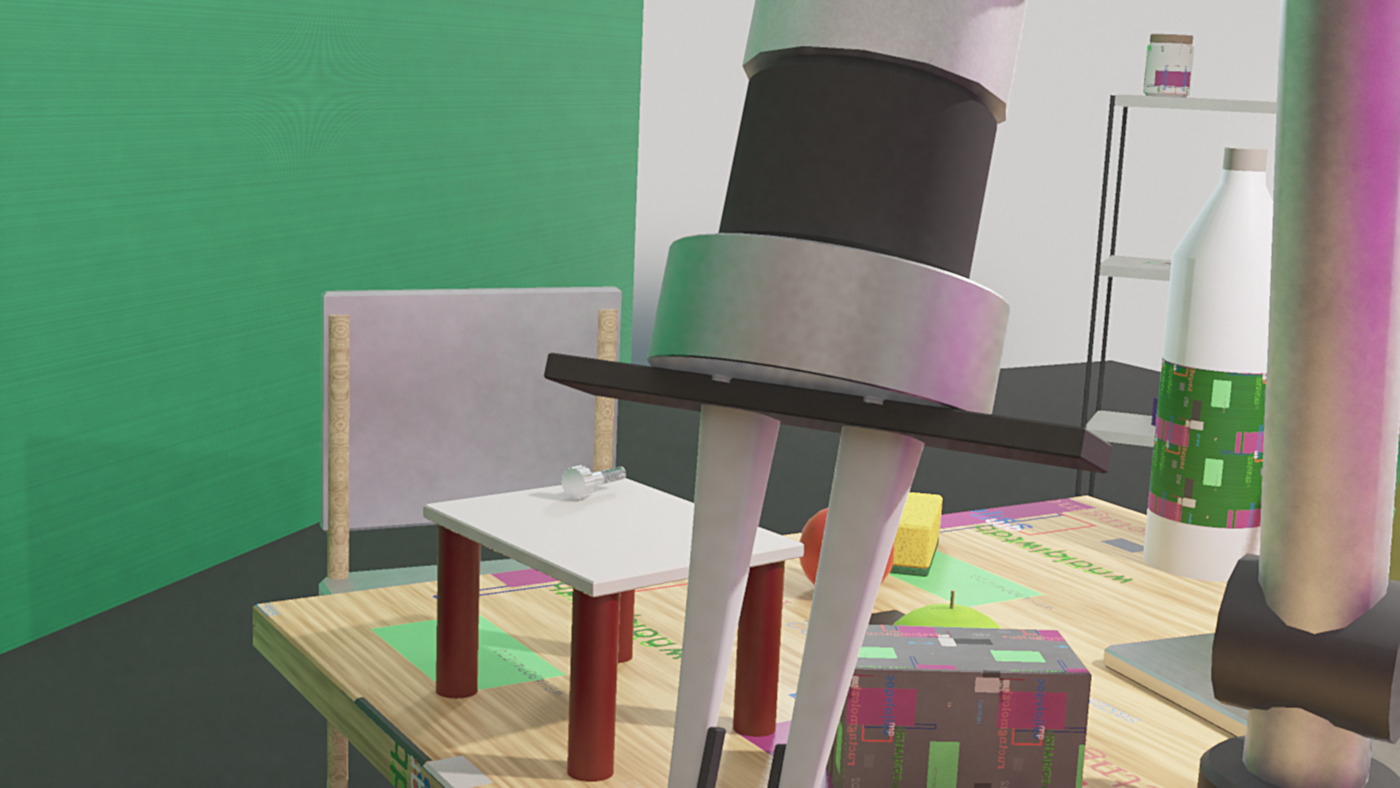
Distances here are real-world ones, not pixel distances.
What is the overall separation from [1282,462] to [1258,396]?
488 mm

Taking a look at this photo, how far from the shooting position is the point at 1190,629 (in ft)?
3.731

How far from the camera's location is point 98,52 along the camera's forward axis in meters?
3.349

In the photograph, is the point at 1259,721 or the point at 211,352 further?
the point at 211,352

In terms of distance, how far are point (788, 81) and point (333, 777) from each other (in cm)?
218.3

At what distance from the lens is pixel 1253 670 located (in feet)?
2.602

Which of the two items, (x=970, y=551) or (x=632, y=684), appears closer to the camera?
(x=632, y=684)

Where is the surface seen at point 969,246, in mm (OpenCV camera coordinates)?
(55, -30, 348)

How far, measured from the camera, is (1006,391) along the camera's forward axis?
21.089ft

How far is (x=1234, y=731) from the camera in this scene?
3.123 feet

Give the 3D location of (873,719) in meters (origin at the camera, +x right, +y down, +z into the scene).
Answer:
(0.083, 0.156, 0.823)

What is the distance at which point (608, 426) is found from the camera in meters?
2.442

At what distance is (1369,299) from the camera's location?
2.334ft

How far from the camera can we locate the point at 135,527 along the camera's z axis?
11.845 feet

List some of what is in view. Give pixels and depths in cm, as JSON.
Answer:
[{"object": "bottle", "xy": [1214, 382], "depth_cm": 122.4}, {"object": "bolt", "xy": [586, 481], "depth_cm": 97.0}]

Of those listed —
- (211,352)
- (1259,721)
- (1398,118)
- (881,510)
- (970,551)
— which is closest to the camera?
(881,510)

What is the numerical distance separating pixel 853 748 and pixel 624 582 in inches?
5.37

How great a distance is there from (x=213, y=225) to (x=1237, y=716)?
3.157 meters
